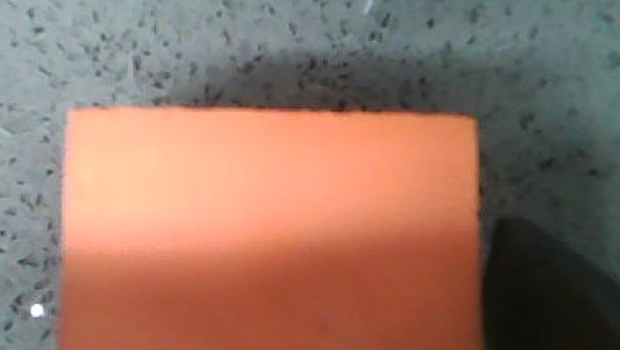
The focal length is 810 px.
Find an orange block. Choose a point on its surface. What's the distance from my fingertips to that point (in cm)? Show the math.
Where the fingertips would meet: at (241, 286), depth ≈ 11.7 cm
Orange block: at (271, 317), depth ≈ 11.2 cm
Forward = object depth − fingertip depth = 11.2 − 11.7 = -0.5 cm
Right of the fingertips ≈ 0.4 cm
Down from the fingertips ≈ 0.3 cm
Total distance = √(forward² + right² + down²) = √((-0.5)² + 0.4² + 0.3²) = 0.7 cm
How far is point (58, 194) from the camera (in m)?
0.175
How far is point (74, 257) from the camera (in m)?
0.114
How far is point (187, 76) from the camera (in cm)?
18.0
